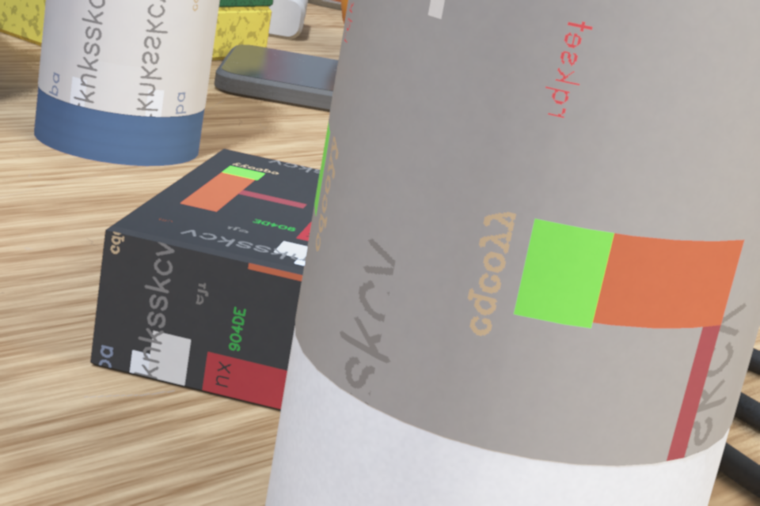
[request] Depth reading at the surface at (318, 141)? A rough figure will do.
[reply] 445 mm
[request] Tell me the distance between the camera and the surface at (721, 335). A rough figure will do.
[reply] 154 mm
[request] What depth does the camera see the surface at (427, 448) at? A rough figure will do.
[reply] 153 mm
